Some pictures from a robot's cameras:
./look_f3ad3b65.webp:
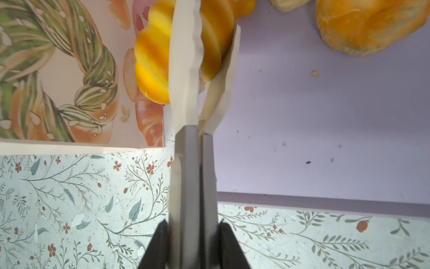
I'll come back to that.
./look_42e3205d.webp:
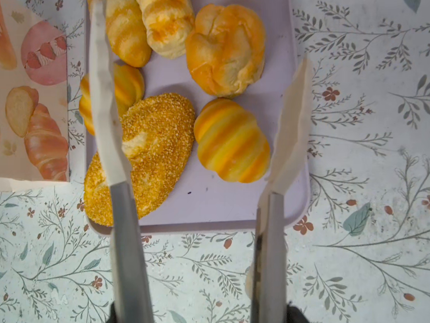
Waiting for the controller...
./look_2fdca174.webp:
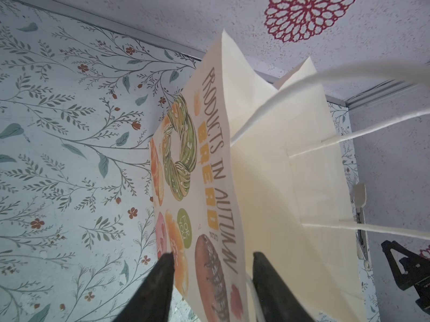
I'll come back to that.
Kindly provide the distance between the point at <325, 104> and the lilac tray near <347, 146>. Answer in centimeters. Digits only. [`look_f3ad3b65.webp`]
4.4

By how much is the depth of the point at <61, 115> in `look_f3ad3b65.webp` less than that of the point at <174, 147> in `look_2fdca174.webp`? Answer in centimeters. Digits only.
6.1

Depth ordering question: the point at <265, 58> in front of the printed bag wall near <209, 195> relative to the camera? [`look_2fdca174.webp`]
no

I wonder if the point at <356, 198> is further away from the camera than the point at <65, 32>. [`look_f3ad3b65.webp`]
yes

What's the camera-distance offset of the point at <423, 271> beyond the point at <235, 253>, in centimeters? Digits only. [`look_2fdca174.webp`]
21.1

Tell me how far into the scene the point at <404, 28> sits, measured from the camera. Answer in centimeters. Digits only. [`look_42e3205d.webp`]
26.0

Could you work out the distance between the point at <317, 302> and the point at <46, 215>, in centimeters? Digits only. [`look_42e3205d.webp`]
35.9

